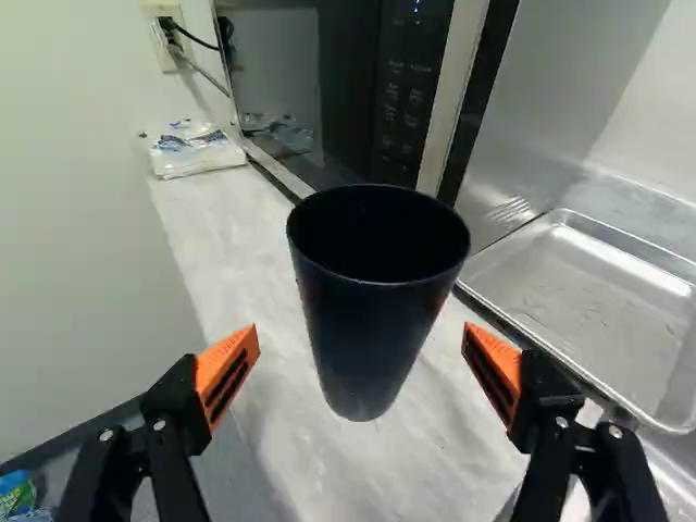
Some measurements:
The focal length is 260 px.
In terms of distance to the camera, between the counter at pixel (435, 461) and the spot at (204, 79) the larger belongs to the spot at (204, 79).
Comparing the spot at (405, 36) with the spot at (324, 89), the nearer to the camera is the spot at (405, 36).
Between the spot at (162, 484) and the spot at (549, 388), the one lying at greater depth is the spot at (549, 388).
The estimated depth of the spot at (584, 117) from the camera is 30 cm.
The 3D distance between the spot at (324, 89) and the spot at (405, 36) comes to 12 cm.
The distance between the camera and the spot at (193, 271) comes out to 34 cm.
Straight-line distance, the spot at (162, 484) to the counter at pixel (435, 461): 18 cm.
